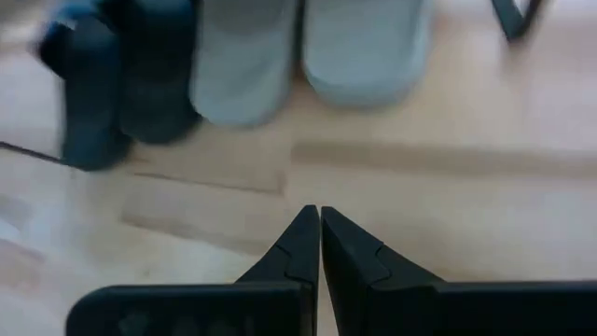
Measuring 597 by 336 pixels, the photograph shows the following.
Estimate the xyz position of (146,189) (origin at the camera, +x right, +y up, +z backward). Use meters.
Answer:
(-0.132, -0.020, -0.266)

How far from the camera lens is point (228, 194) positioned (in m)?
0.236

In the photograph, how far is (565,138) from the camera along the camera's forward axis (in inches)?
6.65

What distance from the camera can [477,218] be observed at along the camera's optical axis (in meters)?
0.174

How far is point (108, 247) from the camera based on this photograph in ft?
0.864

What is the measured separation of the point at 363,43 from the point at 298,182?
0.103 metres

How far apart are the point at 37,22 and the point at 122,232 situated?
36.8cm

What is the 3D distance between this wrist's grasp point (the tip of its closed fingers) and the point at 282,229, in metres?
0.108

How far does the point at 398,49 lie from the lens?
18.9cm

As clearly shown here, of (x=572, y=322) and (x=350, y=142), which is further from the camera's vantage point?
(x=350, y=142)

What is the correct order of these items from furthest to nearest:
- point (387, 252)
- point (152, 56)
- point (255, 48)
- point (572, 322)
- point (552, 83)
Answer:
point (152, 56) > point (255, 48) > point (552, 83) > point (387, 252) > point (572, 322)

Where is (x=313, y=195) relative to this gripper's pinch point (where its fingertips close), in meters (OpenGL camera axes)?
(0.001, -0.001, -0.102)

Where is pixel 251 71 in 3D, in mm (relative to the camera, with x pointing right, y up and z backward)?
(-35, 73, -232)

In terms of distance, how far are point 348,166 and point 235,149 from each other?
0.304 feet

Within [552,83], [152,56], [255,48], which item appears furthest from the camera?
[152,56]

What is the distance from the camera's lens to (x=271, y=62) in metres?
0.226

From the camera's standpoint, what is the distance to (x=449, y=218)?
0.586ft

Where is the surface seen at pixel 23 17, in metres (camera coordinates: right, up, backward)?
(-0.396, 0.217, -0.438)

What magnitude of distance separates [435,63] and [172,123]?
207mm

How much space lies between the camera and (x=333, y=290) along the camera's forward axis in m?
0.086

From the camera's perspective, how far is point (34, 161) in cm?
33.6

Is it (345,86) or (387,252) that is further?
(345,86)

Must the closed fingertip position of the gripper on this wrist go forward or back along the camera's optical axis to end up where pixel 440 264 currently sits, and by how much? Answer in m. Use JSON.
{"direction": "forward", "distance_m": 0.065}

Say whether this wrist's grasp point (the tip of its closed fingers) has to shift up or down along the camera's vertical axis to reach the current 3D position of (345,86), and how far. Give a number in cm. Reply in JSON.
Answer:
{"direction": "up", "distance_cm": 7.2}

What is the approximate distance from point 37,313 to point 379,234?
309mm

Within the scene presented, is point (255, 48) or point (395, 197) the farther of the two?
point (255, 48)

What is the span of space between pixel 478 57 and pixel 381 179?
0.101 meters
